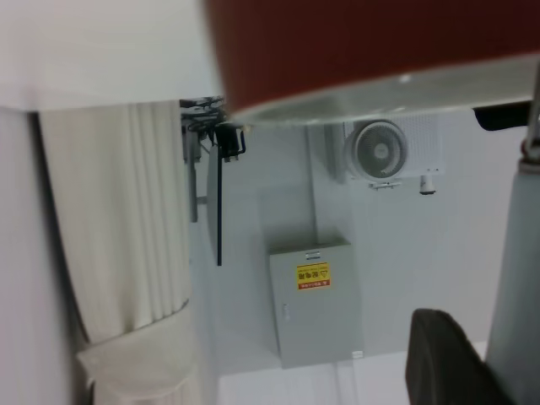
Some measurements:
<question>what is distance of the spot at pixel [344, 229] to the camera
No need to be exact.</question>
<answer>3.4 metres.</answer>
<question>Determine the distance from the spot at pixel [311, 246] to the spot at pixel [216, 219]. No need to be exact.</question>
<answer>1.8 metres.</answer>
<question>Estimate depth: the spot at pixel [375, 250]. No need to be exact.</question>
<answer>3.4 metres.</answer>
<question>How far away does the spot at pixel [159, 45] sit from the point where this was shot? No need to be exact.</question>
<answer>0.5 metres.</answer>
<question>Tell me the distance between the camera and the spot at pixel [284, 172]. No need to be exact.</question>
<answer>3.4 metres.</answer>
<question>Camera distance of the spot at pixel [471, 163]? No need to be exact.</question>
<answer>3.3 metres.</answer>
<question>Checking: how far is the spot at pixel [216, 219] from my camera right now? No need to be exact.</question>
<answer>1.7 metres.</answer>
<question>How far is the spot at pixel [375, 250] to the spot at pixel [471, 163]? No need to be exact.</question>
<answer>0.8 metres.</answer>
